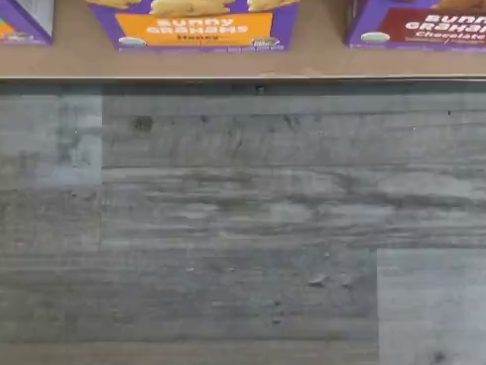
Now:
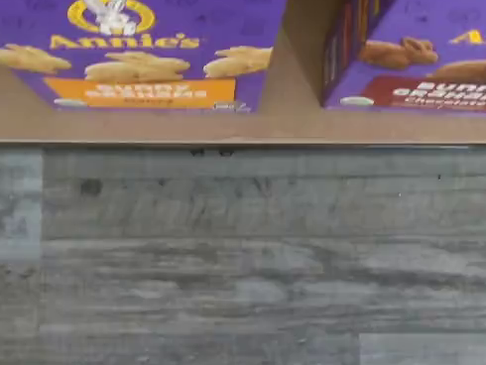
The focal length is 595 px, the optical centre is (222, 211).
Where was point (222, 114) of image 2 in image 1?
[259, 52]
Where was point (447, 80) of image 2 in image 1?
[450, 12]
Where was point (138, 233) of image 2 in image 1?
[184, 163]
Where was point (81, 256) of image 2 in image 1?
[136, 182]
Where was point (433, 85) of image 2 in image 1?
[439, 18]
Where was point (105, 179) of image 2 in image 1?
[156, 116]
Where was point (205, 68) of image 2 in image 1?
[249, 1]
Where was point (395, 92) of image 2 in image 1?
[407, 26]
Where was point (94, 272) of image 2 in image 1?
[147, 196]
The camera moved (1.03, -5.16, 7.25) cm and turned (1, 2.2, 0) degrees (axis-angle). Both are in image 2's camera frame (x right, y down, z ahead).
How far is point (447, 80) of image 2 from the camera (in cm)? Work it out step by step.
Same point in image 1: (450, 12)
Lens distortion: small
Corrected for the turn = (450, 12) rotated by (-1, -2.2, 0) degrees = (423, 26)
Shift in y = 26 - 80 = -54 px
Pixels from centre = 26 - 211 = -185 px
Depth = (focal length * move down - pixels from centre * move ahead) / shift = (595 * (-5.16) - (-185) * 7.25) / (-54) = (-3070.2 - (-1341.25)) / (-54) = -1728.95 / (-54) = 32.0 cm
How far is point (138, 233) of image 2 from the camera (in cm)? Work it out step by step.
Same point in image 1: (184, 163)
Lens distortion: small
Corrected for the turn = (184, 163) rotated by (-1, -2.2, 0) degrees = (161, 173)
Shift in y = 173 - 233 = -60 px
Pixels from centre = 173 - 211 = -38 px
Depth = (focal length * move down - pixels from centre * move ahead) / shift = (595 * (-5.16) - (-38) * 7.25) / (-60) = (-3070.2 - (-275.5)) / (-60) = -2794.7 / (-60) = 46.6 cm
